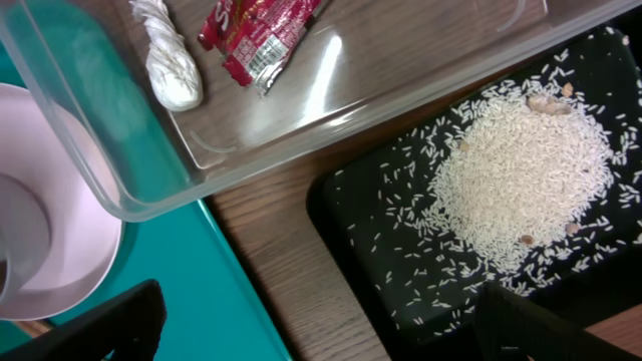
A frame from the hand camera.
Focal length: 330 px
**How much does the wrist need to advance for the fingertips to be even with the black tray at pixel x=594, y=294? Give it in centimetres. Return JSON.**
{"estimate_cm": 12.0}

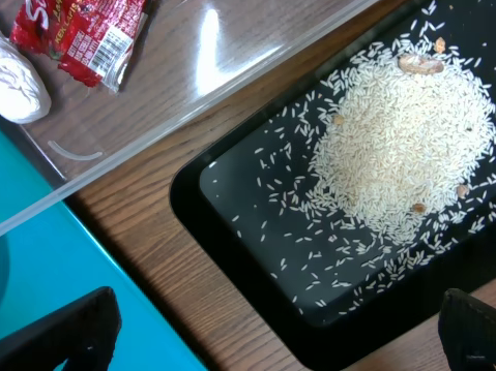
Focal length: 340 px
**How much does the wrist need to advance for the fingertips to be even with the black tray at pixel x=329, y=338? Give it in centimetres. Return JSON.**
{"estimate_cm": 12.5}

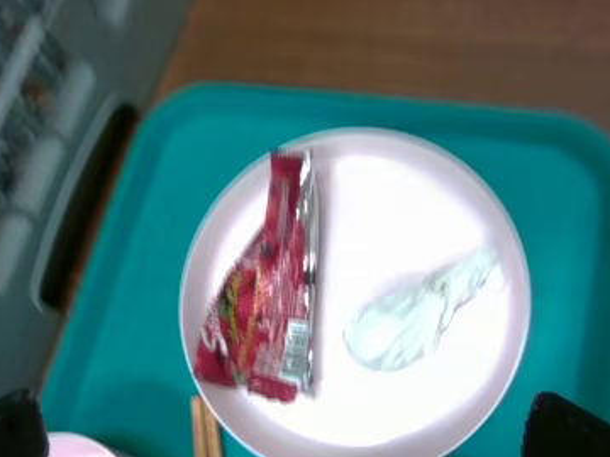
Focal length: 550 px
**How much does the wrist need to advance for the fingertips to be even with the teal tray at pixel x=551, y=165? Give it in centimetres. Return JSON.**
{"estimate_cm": 21.4}

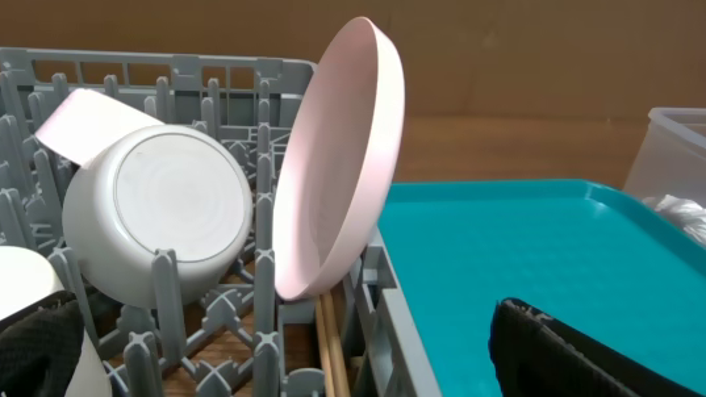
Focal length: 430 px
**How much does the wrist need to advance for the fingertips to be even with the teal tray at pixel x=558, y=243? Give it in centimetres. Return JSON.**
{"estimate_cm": 24.5}

